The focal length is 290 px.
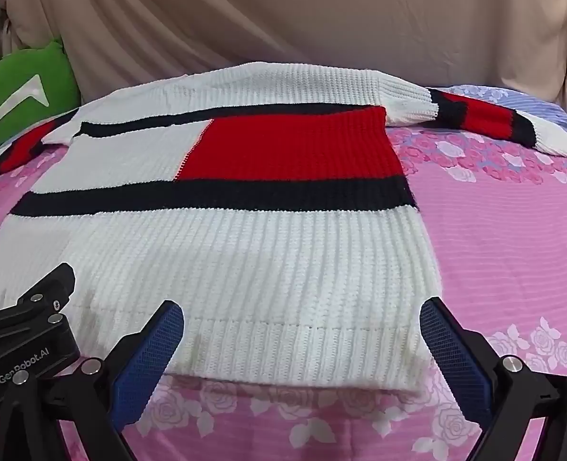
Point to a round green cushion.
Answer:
(27, 92)

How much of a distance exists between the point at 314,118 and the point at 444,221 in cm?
22.0

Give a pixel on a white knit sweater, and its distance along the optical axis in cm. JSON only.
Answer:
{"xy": [230, 264], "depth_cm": 19.1}

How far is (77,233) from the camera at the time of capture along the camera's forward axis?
217 millimetres

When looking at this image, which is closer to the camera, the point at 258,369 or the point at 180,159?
the point at 258,369

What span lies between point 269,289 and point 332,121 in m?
0.253

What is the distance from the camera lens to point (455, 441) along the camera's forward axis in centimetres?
10.0

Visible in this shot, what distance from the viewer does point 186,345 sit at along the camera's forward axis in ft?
0.485

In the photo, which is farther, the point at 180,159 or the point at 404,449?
the point at 180,159

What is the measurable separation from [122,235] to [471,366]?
24.1 centimetres

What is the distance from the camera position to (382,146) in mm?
297

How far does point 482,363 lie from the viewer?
0.206 ft

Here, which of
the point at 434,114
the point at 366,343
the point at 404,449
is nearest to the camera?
the point at 404,449

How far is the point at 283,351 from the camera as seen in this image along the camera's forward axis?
0.475ft

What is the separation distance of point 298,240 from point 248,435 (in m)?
0.131

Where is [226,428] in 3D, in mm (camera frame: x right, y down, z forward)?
(-29, 96, 117)

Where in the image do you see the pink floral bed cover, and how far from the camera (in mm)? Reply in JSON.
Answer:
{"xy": [539, 245], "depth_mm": 195}

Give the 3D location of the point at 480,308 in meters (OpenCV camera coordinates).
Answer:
(0.133, 0.054, 0.161)

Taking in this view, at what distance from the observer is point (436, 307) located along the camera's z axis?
0.313ft

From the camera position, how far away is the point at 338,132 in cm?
32.9
